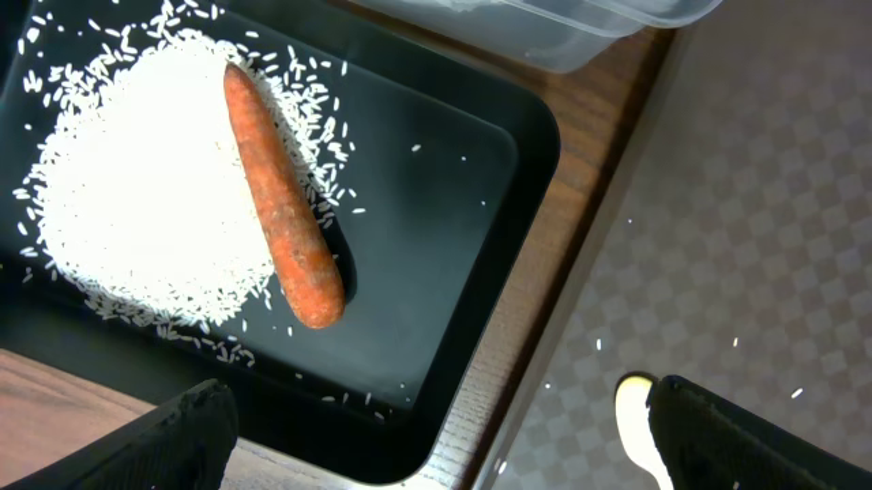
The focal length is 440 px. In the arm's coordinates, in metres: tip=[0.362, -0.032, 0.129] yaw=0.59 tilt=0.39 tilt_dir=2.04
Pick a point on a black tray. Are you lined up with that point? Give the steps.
Black tray: pixel (428, 249)
Spot straight below the gripper: (424, 293)
Error right in the image ~ 0.002 m
Error up in the image ~ 0.023 m
Image right, in the arm's axes = (cos(yaw), sin(yaw)) = (cos(0.59), sin(0.59)) = (0.831, 0.556)
Image up, in the arm's axes = (-sin(yaw), cos(yaw)) = (-0.556, 0.831)
Move = error right * image right + error up * image up = 0.002 * (0.831, 0.556) + 0.023 * (-0.556, 0.831) = (-0.011, 0.020) m
Goal = tip + move = (0.362, -0.032) + (-0.011, 0.020) = (0.351, -0.012) m
Distance to move = sqrt((-0.011)**2 + 0.020**2) = 0.023 m
Lined up (within 0.02 m)? 0.023 >= 0.02, so no
